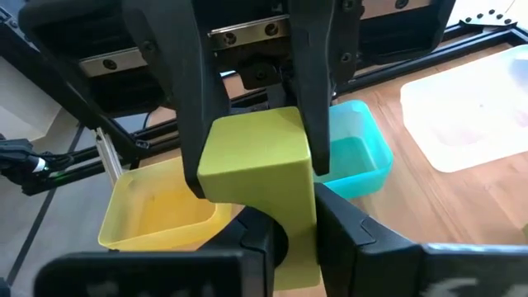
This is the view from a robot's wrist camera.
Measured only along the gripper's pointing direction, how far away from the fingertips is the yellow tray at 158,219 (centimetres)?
28.6 cm

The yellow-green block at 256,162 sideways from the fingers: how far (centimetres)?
1.4 cm to the left

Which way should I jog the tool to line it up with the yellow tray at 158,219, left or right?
Left

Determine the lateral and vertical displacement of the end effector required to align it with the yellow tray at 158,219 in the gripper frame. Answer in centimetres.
19.7 cm to the left / 21.5 cm down

